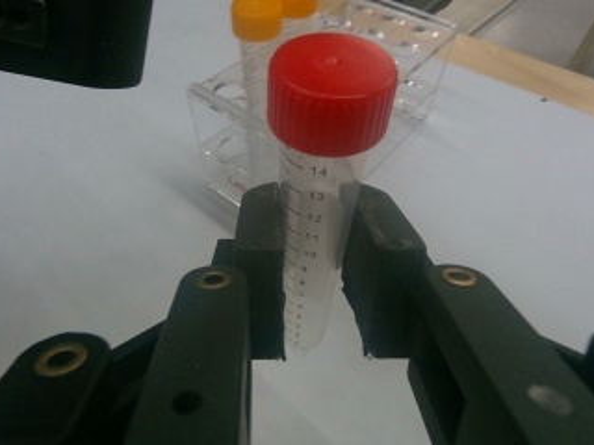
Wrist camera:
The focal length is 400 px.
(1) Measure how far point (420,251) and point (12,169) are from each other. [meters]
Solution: Around 0.289 m.
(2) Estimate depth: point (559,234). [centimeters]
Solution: Around 24.8 cm.
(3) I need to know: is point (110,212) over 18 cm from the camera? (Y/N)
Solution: Y.
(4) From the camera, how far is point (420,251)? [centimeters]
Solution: Around 7.7 cm.
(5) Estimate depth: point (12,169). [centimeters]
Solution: Around 26.5 cm.
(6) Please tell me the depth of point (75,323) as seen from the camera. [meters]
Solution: Around 0.200 m.
